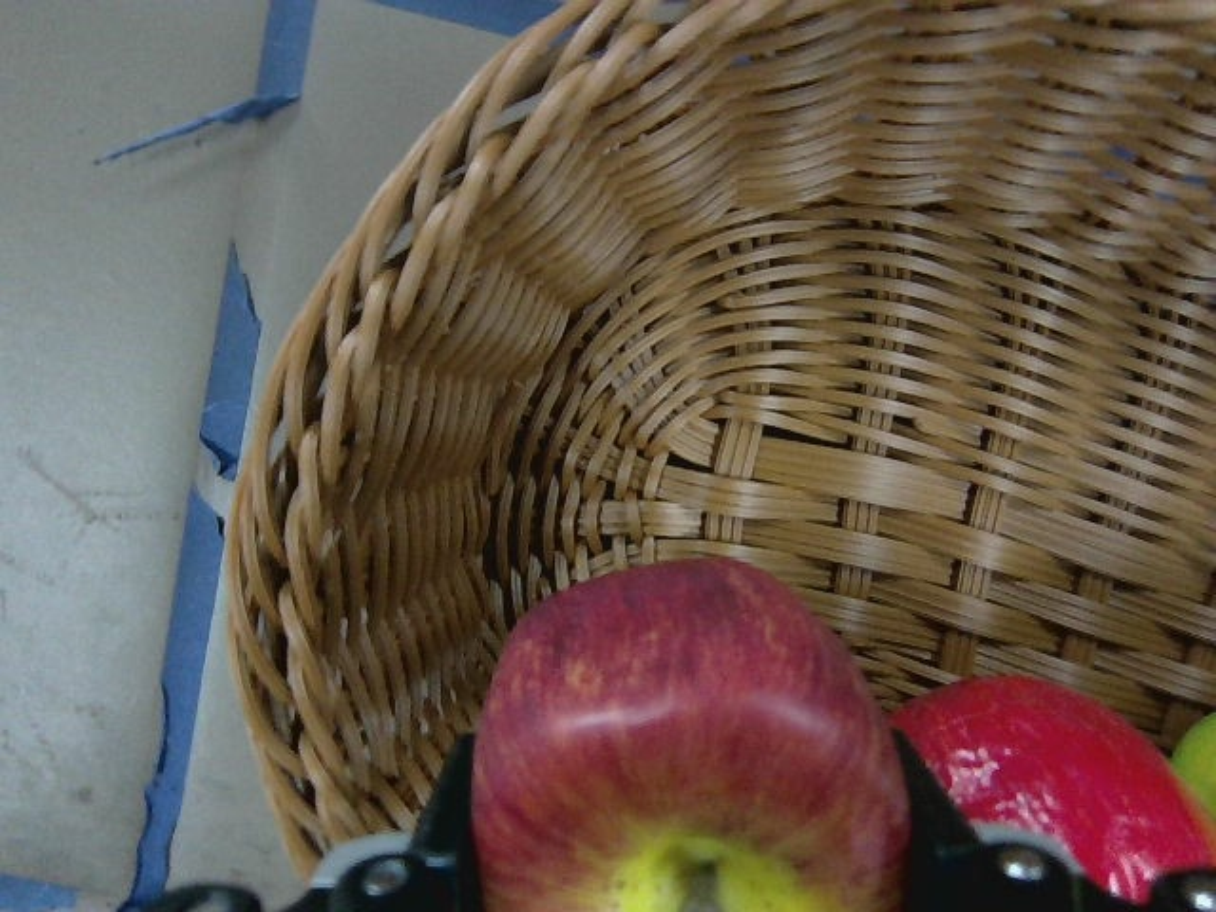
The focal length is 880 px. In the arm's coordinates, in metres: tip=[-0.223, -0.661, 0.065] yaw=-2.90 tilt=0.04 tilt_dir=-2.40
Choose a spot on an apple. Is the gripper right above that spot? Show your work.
Apple: at (686, 749)
Going straight down, the gripper lands at: (679, 779)
Offset right in the picture ~ -0.003 m
Offset up in the picture ~ 0.024 m
Picture right, in the arm's axes = (cos(yaw), sin(yaw)) = (cos(-2.90), sin(-2.90)) = (-0.971, -0.239)
Picture up, in the arm's axes = (-sin(yaw), cos(yaw)) = (0.239, -0.971)
Move = offset right * picture right + offset up * picture up = -0.003 * (-0.971, -0.239) + 0.024 * (0.239, -0.971) = (0.009, -0.023) m
Goal = tip + move = (-0.223, -0.661) + (0.009, -0.023) = (-0.214, -0.684) m
Distance to move = sqrt(0.009**2 + (-0.023)**2) = 0.025 m
Lined up (within 0.02 m)? 0.025 >= 0.02, so no
